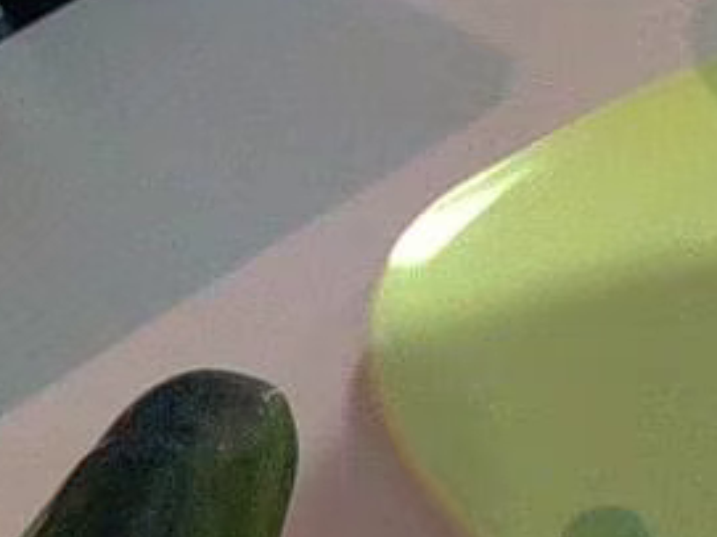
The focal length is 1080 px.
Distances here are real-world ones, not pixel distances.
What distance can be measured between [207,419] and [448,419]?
7.00 inches

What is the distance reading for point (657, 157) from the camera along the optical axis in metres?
0.307

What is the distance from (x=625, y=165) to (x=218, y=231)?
0.505 feet

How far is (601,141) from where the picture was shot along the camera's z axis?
31.9 cm

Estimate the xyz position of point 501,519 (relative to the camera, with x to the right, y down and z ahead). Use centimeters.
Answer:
(3.1, 5.5, 23.2)

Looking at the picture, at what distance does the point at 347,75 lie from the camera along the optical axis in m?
0.449

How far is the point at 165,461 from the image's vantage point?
81 mm

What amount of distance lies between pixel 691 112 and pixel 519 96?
0.268 ft

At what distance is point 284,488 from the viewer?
0.343 ft

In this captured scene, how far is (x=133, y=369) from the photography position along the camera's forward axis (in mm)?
353

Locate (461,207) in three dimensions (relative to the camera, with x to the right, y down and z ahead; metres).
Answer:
(0.031, -0.018, 0.319)

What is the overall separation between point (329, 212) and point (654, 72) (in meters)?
0.119

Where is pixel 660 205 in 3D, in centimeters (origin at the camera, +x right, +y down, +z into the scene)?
(8.3, -1.8, 29.4)

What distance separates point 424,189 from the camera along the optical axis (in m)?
0.361

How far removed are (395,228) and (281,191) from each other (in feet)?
0.210

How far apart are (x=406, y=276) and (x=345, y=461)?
0.189 feet

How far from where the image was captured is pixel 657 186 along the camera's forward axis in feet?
0.980

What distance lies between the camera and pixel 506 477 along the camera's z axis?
241 mm
